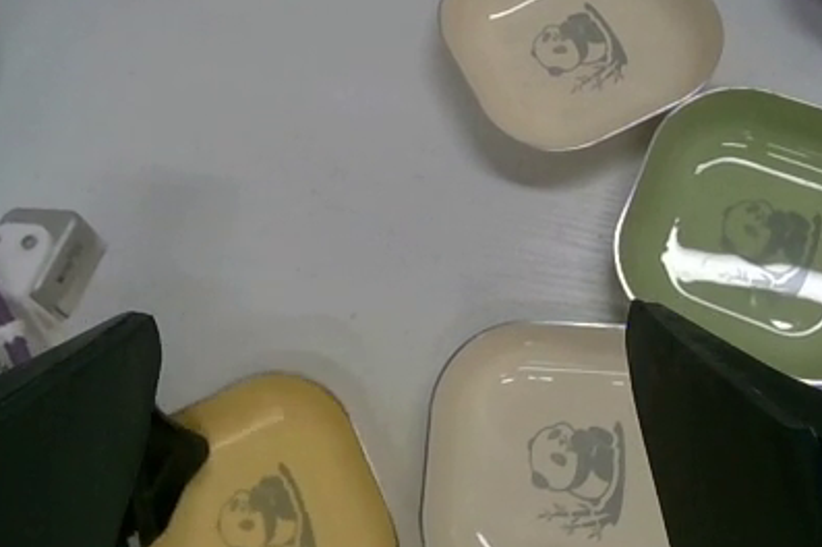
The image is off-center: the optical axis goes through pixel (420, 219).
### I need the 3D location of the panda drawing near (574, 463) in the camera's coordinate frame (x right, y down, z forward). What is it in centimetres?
7.8, 12.4, 41.6

